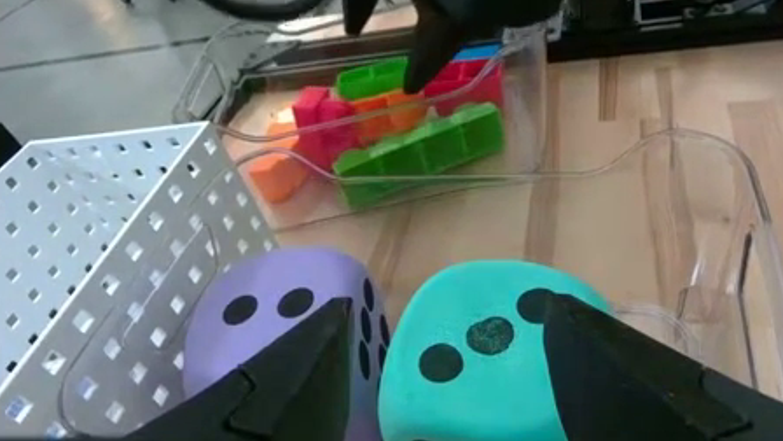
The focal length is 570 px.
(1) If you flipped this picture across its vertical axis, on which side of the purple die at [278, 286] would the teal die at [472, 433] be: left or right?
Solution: left
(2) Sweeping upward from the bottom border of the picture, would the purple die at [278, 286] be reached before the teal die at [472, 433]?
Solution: no
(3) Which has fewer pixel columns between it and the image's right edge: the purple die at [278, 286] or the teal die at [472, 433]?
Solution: the teal die
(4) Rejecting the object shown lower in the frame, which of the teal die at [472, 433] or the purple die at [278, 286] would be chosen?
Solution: the purple die
